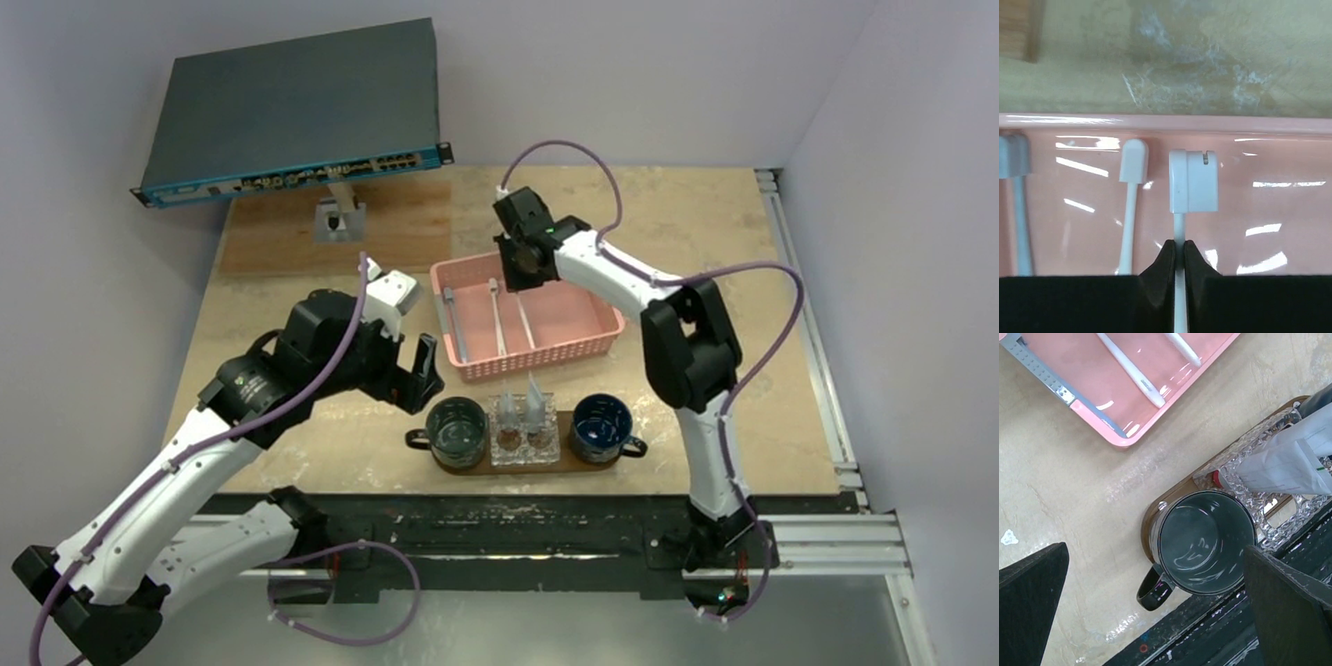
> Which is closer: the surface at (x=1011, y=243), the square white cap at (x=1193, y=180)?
square white cap at (x=1193, y=180)
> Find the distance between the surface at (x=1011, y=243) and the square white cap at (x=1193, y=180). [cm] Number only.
15.9
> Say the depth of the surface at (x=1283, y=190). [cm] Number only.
18.9
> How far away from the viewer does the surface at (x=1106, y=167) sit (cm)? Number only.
20.3
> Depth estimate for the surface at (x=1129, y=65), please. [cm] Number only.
19.4
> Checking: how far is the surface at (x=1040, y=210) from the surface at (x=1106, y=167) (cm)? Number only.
5.7
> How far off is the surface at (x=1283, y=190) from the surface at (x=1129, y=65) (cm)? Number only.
12.7
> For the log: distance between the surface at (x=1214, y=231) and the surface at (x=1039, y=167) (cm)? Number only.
12.6
